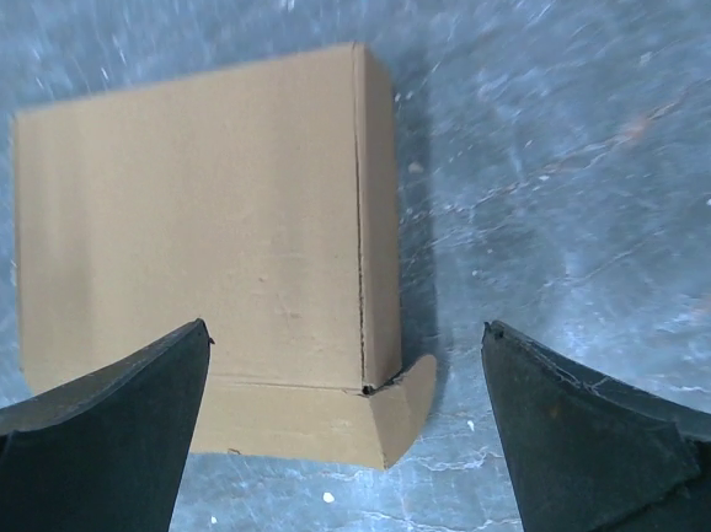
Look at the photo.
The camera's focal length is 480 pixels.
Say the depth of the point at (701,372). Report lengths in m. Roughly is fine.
Around 0.25 m
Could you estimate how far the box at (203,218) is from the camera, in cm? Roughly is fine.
Around 28 cm
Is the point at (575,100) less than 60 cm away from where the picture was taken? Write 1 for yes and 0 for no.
1
